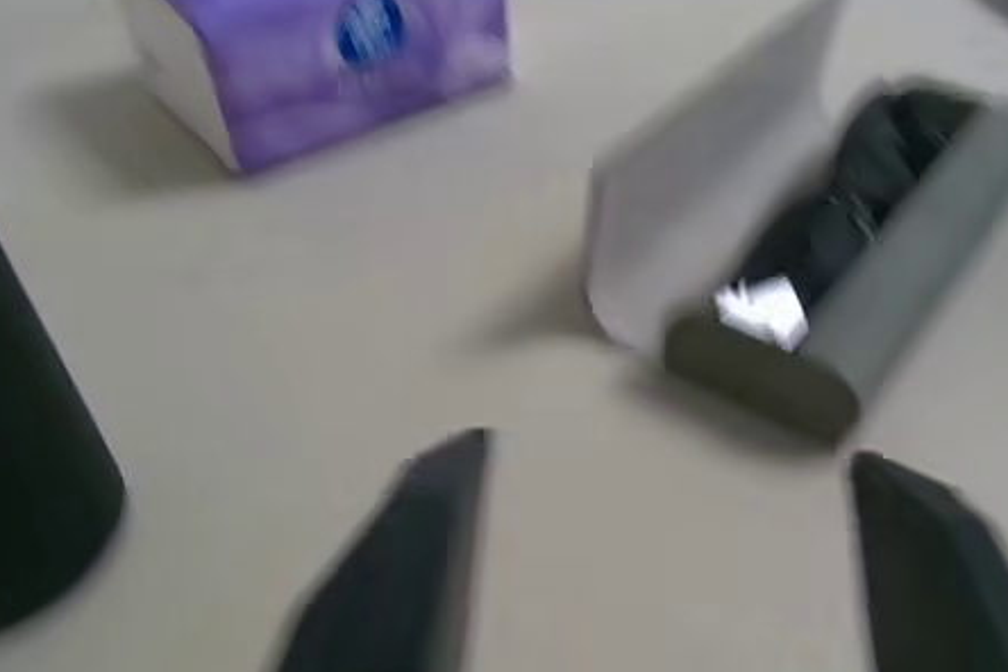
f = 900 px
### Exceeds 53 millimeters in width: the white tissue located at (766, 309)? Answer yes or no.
No.

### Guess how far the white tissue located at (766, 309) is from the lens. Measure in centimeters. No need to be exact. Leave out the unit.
23

